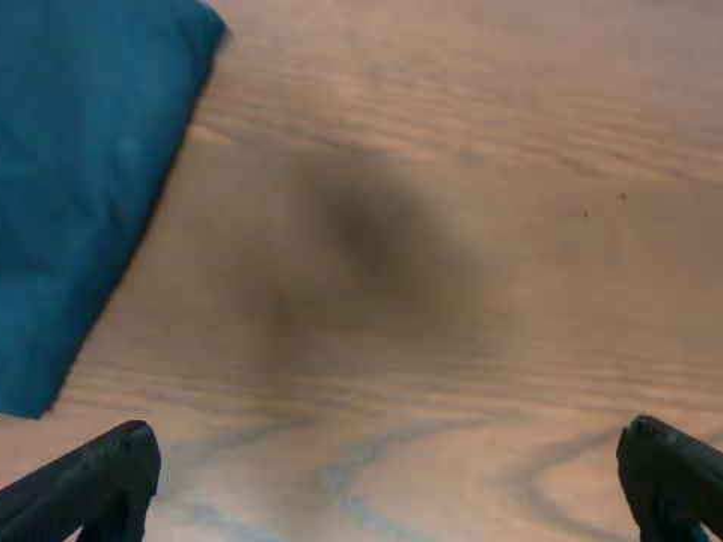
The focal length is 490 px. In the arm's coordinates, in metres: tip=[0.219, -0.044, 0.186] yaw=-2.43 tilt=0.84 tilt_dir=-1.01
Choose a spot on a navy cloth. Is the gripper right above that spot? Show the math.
Navy cloth: at (53, 83)
Where the gripper would land: (329, 456)
Error right in the picture ≈ -0.174 m
Error up in the picture ≈ 0.203 m
Picture right, in the arm's axes = (cos(yaw), sin(yaw)) = (cos(-2.43), sin(-2.43)) = (-0.757, -0.653)
Picture up, in the arm's axes = (-sin(yaw), cos(yaw)) = (0.653, -0.757)
Move = error right × picture right + error up × picture up = -0.174 × (-0.757, -0.653) + 0.203 × (0.653, -0.757) = (0.264, -0.040) m
New position = tip + move = (0.219, -0.044) + (0.264, -0.040) = (0.483, -0.084) m
Distance to move = √(0.264² + (-0.040)²) = 0.267 m
Lined up (within 0.02 m)? 0.267 ≥ 0.02, so no
